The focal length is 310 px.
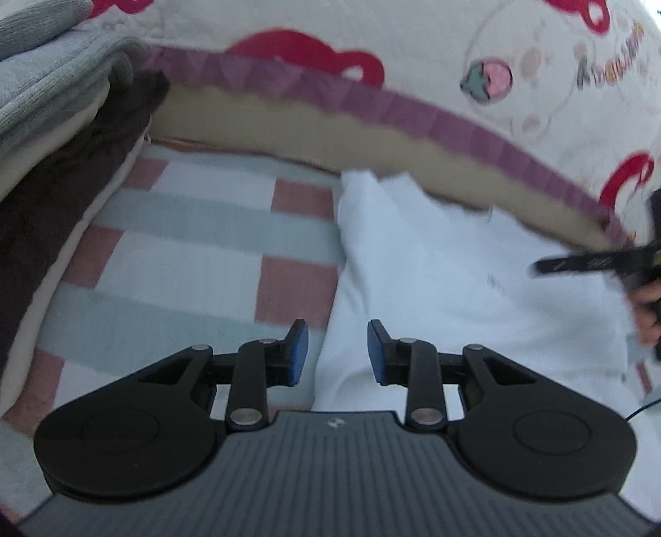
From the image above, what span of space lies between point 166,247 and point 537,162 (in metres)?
0.53

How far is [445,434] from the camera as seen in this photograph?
0.06 meters

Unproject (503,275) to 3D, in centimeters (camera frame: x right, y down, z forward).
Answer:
(25.0, 1.8, 40.7)

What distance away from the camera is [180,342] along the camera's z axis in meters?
0.21

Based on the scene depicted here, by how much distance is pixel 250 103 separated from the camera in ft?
1.08

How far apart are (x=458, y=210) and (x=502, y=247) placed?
0.11m

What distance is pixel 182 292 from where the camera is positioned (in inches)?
9.24

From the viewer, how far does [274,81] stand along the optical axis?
31.4 centimetres

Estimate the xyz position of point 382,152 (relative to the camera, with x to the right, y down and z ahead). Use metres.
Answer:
(0.066, -0.151, 0.394)

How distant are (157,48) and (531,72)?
485 mm

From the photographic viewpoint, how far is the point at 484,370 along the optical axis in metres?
0.08

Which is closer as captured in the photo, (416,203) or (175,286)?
(175,286)

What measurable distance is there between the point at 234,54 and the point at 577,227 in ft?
2.28

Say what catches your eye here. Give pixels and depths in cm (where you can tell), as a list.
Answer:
- white garment (433, 268)
- checked bed sheet (186, 231): 28.1 cm

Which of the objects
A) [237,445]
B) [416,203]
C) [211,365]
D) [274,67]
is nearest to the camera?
[237,445]

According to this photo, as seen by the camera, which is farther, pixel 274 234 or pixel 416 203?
pixel 416 203

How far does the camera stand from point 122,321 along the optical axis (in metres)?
0.20

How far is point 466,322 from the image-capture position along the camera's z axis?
1.013ft
